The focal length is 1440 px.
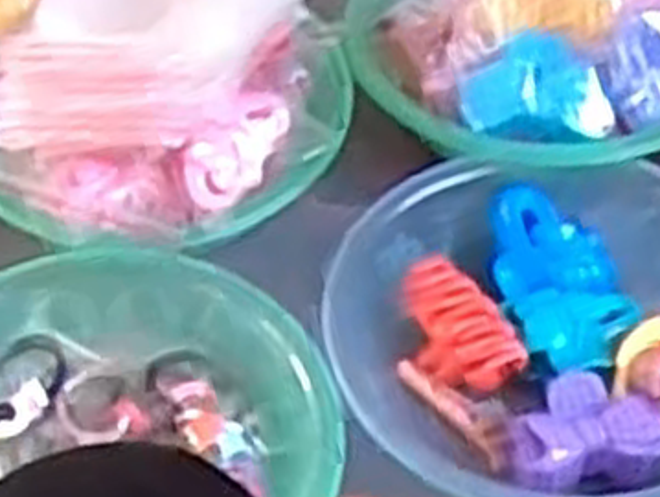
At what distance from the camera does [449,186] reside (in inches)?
32.94

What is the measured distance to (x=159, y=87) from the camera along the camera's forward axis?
76.6cm

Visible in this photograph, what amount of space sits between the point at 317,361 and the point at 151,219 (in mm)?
139

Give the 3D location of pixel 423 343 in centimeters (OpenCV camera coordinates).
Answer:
(5.2, 5.3, 80.7)

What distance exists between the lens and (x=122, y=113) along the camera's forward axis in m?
0.776

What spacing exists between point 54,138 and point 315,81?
0.575 feet

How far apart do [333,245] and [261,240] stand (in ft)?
0.140

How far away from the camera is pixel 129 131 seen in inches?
30.83

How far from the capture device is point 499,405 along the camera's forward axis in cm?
78.3

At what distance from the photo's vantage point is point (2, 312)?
77.8cm

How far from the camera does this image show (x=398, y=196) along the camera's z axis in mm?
832

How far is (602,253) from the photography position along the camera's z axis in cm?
82.9

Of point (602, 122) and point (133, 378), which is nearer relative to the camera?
point (133, 378)

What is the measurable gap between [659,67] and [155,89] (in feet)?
0.951

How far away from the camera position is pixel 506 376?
2.554ft

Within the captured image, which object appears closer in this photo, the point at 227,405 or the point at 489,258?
the point at 227,405

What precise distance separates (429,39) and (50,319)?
28.6 cm

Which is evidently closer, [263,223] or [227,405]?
[227,405]

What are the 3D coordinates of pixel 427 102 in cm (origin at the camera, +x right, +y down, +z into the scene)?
(5.7, -8.7, 86.7)

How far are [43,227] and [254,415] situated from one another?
0.172 metres

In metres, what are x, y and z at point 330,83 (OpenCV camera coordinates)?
(0.000, -0.100, 0.883)
